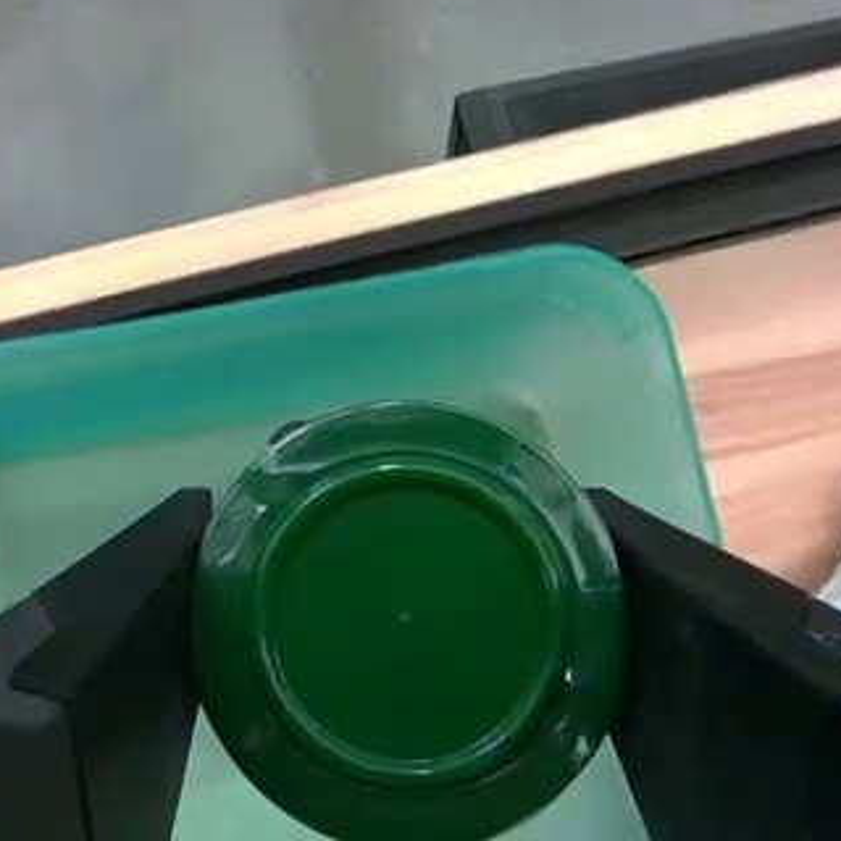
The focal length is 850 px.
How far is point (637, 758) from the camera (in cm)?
8.7
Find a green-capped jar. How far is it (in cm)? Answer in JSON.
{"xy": [411, 603], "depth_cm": 8.4}
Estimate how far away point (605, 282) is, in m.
0.16
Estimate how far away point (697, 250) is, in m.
0.23
